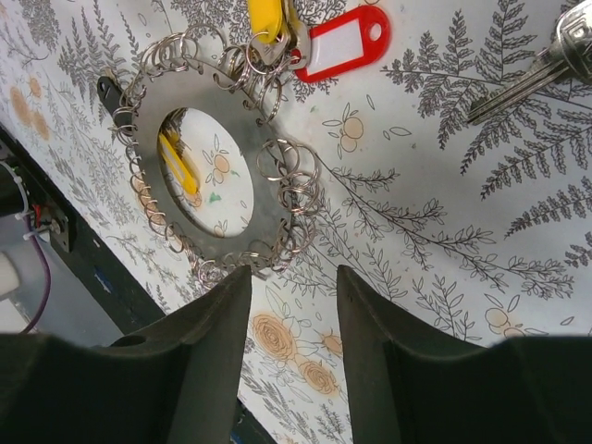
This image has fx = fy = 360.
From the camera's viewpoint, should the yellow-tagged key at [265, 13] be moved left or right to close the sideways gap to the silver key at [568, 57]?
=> Right.
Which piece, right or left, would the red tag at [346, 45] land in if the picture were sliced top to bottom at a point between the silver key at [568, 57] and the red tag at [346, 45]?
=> Left.
